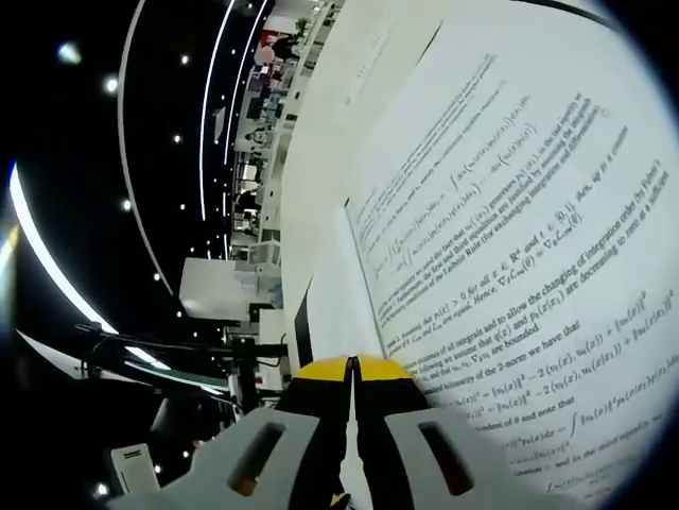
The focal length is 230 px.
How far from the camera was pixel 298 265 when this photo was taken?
424 mm

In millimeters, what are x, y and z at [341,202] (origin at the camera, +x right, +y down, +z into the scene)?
(-7, -61, 233)

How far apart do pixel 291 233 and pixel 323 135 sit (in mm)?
271

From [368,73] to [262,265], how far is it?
3.243 metres

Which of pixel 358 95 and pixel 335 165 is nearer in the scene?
pixel 358 95

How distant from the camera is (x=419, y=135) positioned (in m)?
0.107

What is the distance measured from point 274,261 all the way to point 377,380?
321.1 cm

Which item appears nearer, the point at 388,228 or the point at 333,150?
the point at 388,228

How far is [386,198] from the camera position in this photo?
5.36 inches

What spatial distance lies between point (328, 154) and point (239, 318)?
15.693 feet

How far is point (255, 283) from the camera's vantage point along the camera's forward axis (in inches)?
145.27

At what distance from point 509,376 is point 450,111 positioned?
118 mm

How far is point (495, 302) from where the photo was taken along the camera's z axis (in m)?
0.066

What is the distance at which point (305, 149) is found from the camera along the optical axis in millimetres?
480

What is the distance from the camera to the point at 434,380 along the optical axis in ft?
0.284

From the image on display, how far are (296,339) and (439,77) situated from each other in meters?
0.449

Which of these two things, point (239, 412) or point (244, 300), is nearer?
point (239, 412)

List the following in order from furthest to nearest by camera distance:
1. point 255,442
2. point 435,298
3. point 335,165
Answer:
point 335,165, point 435,298, point 255,442

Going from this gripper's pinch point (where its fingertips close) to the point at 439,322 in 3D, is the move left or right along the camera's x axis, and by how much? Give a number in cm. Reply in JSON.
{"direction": "right", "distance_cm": 3.6}

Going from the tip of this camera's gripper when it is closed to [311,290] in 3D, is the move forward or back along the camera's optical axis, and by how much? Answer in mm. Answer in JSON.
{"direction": "forward", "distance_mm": 192}

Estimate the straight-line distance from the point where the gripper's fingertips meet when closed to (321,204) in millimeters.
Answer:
229

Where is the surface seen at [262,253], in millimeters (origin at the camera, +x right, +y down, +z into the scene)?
(-1203, -93, 2996)

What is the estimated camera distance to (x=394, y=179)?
0.424 feet

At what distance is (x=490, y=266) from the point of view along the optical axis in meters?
0.070

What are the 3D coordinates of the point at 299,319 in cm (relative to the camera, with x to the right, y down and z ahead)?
(-8.8, 10.7, 39.0)

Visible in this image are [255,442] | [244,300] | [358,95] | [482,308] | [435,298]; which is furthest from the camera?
[244,300]

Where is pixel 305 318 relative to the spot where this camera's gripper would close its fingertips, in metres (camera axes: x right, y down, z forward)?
(-0.073, 0.032, 0.223)
